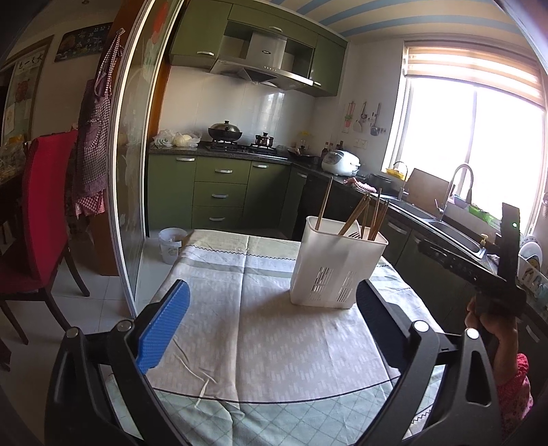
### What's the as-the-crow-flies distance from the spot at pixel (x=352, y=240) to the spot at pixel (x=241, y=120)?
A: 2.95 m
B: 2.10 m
B: 2.10 m

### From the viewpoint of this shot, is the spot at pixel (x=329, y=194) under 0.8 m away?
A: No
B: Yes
A: No

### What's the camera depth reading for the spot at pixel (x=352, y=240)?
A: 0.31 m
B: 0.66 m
A: 0.31 m

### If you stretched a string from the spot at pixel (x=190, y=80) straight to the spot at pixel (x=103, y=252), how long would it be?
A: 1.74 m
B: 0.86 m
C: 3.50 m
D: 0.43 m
A: 1.74 m

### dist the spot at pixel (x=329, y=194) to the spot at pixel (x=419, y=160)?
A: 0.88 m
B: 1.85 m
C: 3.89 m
A: 0.88 m

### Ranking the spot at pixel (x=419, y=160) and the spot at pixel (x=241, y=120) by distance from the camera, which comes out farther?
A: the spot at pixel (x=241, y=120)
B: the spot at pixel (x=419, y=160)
A: the spot at pixel (x=241, y=120)

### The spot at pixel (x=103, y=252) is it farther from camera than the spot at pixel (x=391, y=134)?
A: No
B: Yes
A: No

